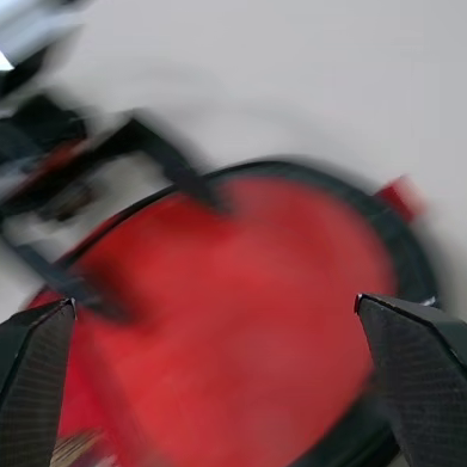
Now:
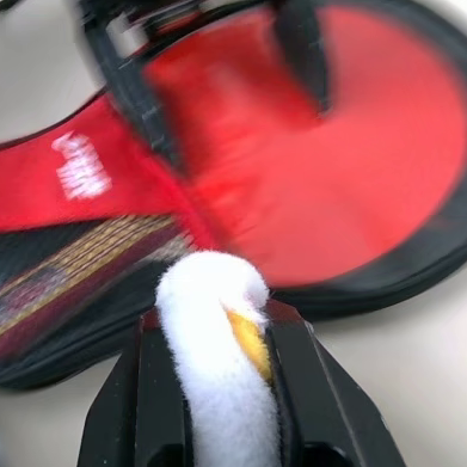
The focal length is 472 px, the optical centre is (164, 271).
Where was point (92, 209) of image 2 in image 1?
hidden
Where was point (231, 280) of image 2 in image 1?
moved
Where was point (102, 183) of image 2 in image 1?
hidden
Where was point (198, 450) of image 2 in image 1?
out of view
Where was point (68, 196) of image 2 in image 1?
out of view
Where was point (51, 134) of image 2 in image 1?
out of view
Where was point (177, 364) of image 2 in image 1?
out of view
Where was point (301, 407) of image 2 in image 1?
on the gripper
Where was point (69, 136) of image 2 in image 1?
out of view
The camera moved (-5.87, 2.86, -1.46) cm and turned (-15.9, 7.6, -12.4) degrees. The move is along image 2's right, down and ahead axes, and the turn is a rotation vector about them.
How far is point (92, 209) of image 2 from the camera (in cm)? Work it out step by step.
Same point in image 1: hidden, so can't triangulate
Estimated depth: about 21.9 cm
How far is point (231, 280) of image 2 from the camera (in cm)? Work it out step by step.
Same point in image 1: it moved, so can't triangulate
Estimated depth: about 8.3 cm
